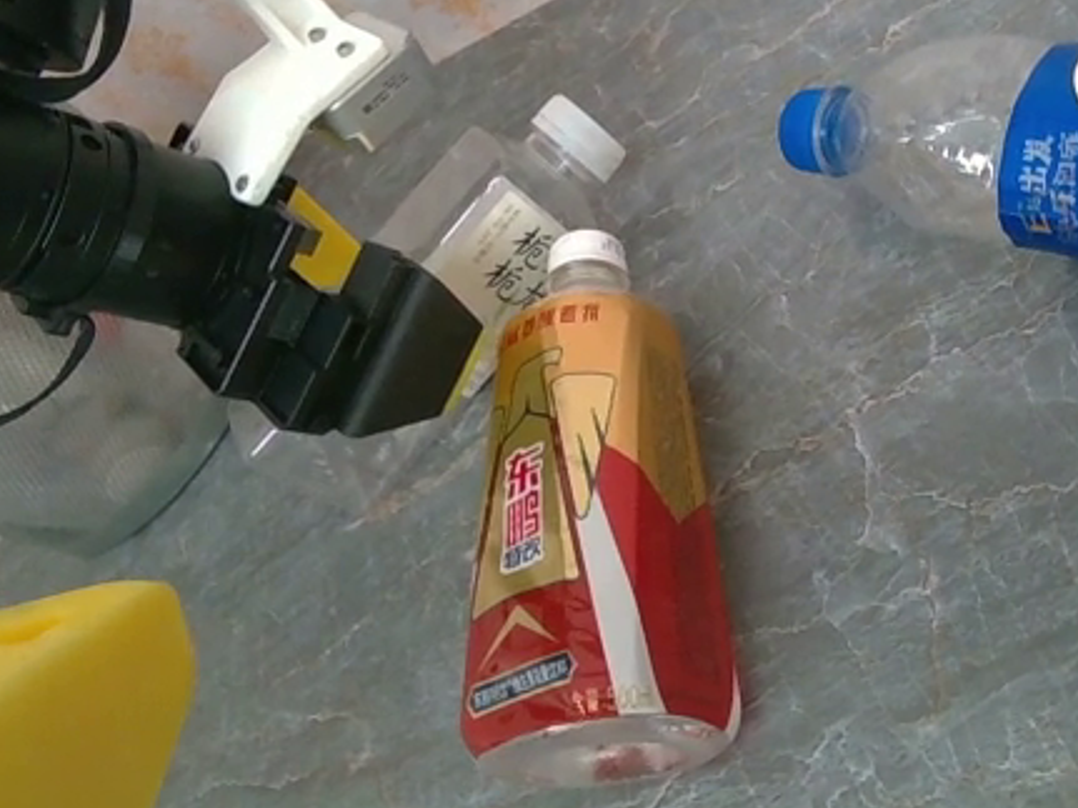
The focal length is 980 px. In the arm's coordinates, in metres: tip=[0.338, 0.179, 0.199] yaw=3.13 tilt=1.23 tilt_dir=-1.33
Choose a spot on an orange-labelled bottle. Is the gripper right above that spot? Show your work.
Orange-labelled bottle: at (586, 521)
Going straight down, the gripper lands: right of the image
Offset right in the image: about -0.111 m
Offset up in the image: about 0.086 m
Image right, in the arm's axes = (cos(yaw), sin(yaw)) = (cos(3.13), sin(3.13)) = (-1.000, 0.012)
Image up, in the arm's axes = (-sin(yaw), cos(yaw)) = (-0.012, -1.000)
Move = offset right * image right + offset up * image up = -0.111 * (-1.000, 0.012) + 0.086 * (-0.012, -1.000) = (0.110, -0.087) m
Goal = tip + move = (0.338, 0.179) + (0.110, -0.087) = (0.448, 0.092) m
Length of the move = sqrt(0.110^2 + (-0.087)^2) = 0.140 m
Lined up (within 0.02 m)? 0.140 >= 0.02, so no
